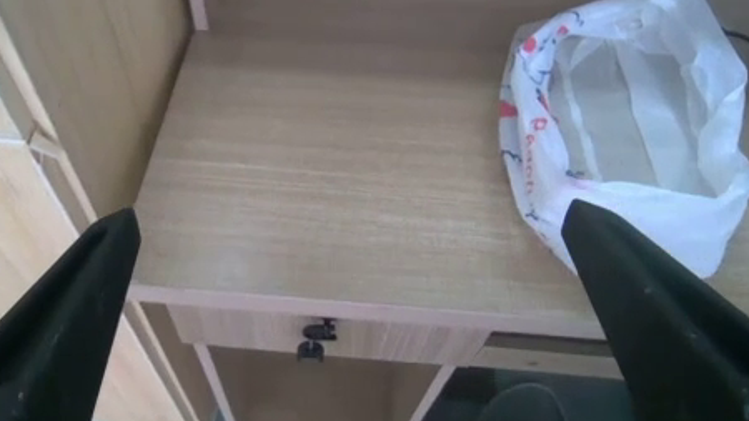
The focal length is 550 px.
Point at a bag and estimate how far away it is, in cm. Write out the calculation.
Pixel: (623, 104)
Opposite edges: (502, 148), (742, 125)
Size in the image = √((742 - 502)² + (148 - 125)²) = 241 px
Actual size ≈ 22.5 cm
Distance = focal length × actual size / size in the image = 550 × 22.5 / 241 = 51.3 cm
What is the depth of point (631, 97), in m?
0.563
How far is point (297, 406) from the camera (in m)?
0.983
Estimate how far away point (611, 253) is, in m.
0.112
